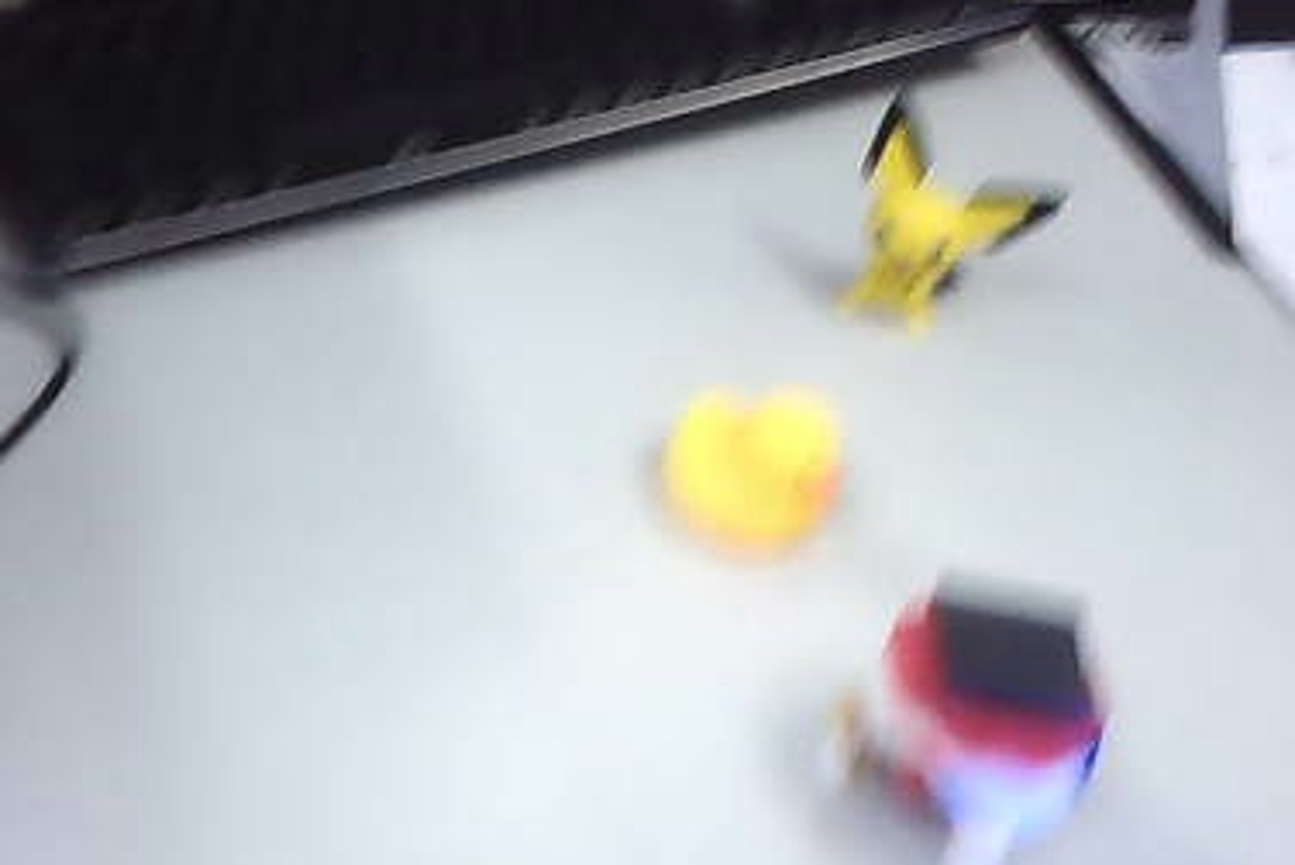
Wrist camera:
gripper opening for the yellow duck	5 centimetres
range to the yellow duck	44 centimetres
